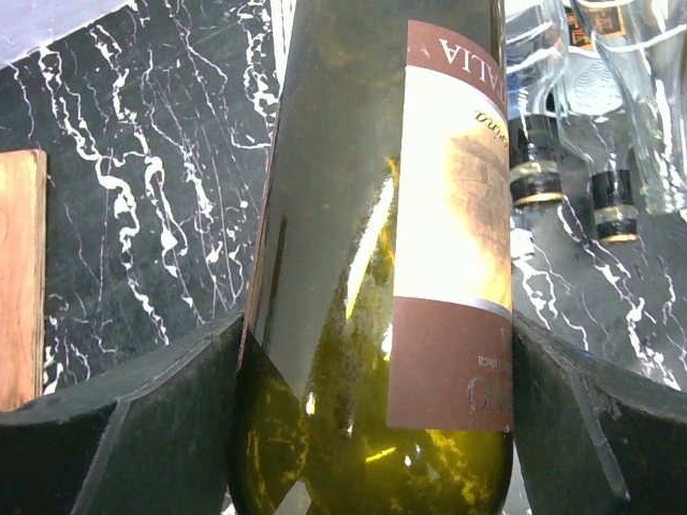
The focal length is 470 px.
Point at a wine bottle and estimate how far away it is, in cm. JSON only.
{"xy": [373, 418], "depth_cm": 10.1}
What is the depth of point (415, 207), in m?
0.112
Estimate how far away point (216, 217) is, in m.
0.436
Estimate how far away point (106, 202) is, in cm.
44.8
